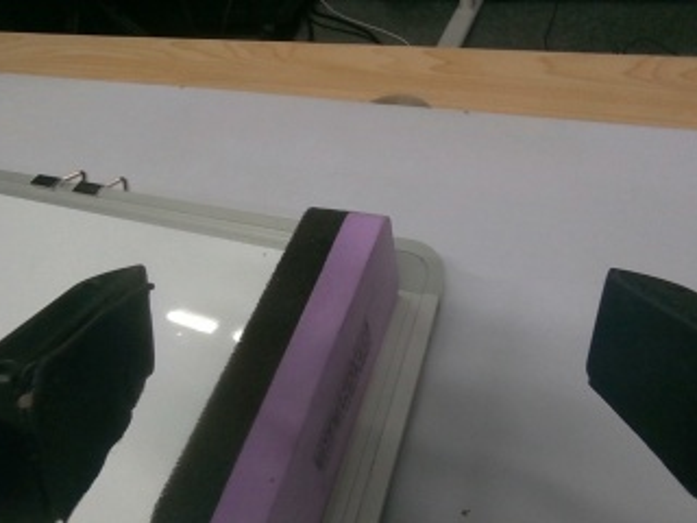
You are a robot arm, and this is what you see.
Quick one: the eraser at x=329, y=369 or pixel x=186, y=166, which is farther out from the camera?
pixel x=186, y=166
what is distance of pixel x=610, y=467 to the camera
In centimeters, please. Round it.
approximately 16 cm
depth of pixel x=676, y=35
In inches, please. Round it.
approximately 54 in
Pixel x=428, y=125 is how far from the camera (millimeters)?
approximately 271 mm
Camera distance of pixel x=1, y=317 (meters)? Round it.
approximately 0.21 m
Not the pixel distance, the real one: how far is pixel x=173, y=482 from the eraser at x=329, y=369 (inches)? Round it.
approximately 2 in
